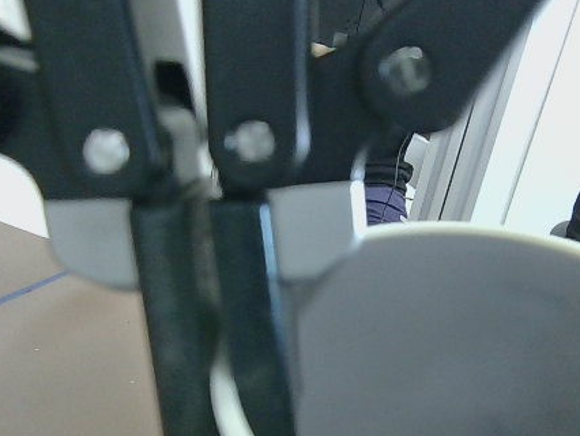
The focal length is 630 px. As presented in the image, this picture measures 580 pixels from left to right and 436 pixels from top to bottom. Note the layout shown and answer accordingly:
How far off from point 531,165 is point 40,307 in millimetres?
2076

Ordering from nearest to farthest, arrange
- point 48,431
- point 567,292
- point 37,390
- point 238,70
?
1. point 238,70
2. point 567,292
3. point 48,431
4. point 37,390

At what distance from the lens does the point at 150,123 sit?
3.37 inches

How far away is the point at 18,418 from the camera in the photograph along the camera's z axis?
1.645 ft

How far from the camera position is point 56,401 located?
1.742ft

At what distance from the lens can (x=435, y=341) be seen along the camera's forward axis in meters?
0.148

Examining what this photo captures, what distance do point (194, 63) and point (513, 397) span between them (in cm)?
10.4

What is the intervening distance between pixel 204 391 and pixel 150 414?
0.469 m

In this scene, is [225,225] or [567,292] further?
[567,292]

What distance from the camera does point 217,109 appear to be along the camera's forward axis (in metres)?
0.083

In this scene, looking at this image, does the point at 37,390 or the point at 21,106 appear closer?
the point at 21,106

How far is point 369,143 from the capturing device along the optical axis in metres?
0.087

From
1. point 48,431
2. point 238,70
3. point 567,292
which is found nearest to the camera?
point 238,70

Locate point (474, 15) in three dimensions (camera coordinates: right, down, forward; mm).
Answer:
(22, -24, 74)

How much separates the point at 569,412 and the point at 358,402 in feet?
0.158

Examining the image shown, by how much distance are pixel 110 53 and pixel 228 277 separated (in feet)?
0.112

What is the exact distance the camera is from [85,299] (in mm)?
704

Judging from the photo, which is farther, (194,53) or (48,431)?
(48,431)

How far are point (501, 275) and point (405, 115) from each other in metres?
0.069

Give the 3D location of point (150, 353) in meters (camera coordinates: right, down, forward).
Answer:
(-0.022, 0.021, 0.100)

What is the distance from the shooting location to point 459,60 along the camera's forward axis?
0.077m

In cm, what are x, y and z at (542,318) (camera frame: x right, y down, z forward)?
(5.6, 2.2, 13.5)

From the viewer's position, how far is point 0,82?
0.087 m
